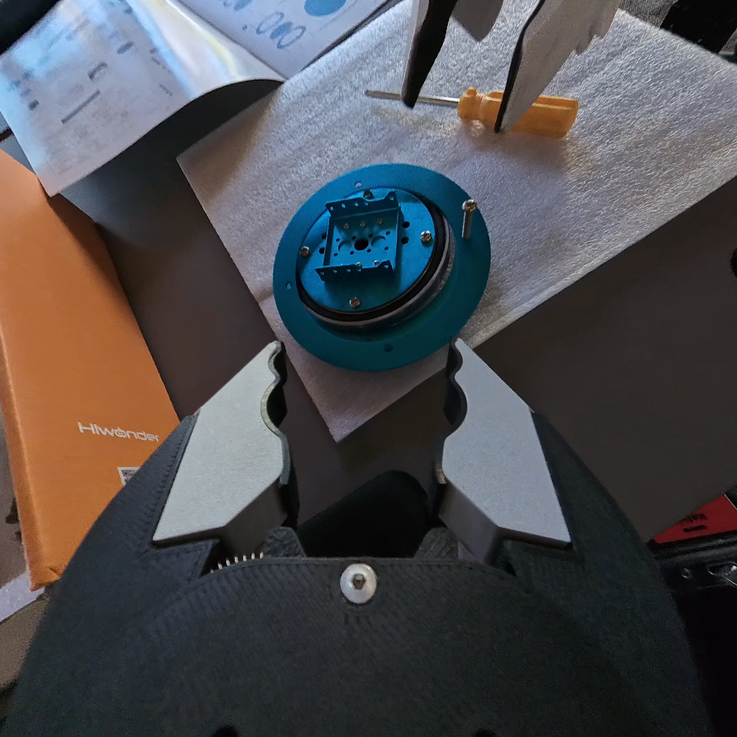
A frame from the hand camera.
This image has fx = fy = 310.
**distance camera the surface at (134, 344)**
The depth of the surface at (134, 344) is 0.201 m.

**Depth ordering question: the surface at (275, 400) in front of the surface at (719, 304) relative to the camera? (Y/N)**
Y

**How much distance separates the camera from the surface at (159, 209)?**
The distance from the camera to the surface at (159, 209) is 0.249 m.

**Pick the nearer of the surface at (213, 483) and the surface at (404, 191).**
Of the surface at (213, 483) and the surface at (404, 191), the one in front from the camera's view is the surface at (213, 483).

